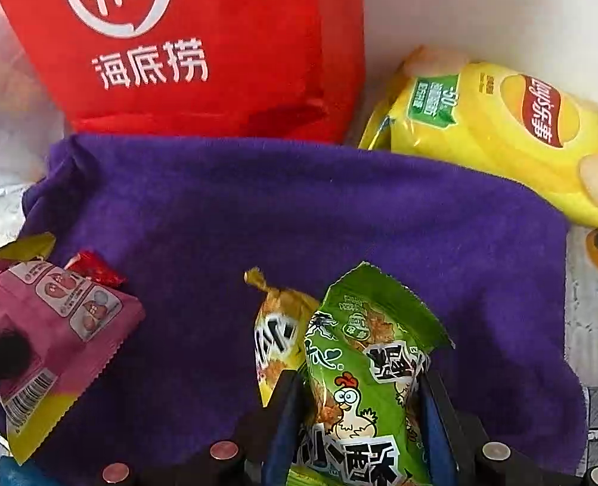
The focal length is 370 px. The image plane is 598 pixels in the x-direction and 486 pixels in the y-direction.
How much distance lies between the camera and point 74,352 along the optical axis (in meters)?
0.140

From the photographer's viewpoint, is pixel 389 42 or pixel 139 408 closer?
pixel 139 408

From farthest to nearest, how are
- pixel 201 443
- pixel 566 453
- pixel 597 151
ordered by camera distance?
pixel 597 151, pixel 201 443, pixel 566 453

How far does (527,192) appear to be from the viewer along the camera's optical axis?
170mm

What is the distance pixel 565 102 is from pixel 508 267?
0.461 ft

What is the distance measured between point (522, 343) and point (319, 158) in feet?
0.467

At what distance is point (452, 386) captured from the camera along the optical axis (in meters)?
0.146

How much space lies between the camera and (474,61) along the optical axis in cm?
21.7

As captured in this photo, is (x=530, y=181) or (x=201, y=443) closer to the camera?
(x=201, y=443)

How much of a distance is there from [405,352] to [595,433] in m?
0.128

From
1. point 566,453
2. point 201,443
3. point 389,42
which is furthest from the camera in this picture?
point 389,42

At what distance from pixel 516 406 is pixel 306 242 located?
0.444 feet

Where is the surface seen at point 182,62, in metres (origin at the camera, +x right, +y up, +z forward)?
(-0.069, 0.103, 0.185)

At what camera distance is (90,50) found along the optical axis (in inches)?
7.43

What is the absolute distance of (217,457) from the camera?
0.072 metres

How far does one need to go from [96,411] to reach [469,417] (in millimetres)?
190

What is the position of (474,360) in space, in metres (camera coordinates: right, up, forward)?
(0.078, -0.052, 0.145)

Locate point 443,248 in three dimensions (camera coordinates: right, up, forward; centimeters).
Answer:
(7.6, -0.2, 18.6)

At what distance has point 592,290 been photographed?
0.552ft

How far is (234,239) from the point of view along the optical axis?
0.214m

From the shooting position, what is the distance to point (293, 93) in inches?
7.31

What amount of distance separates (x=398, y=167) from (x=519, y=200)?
68 millimetres
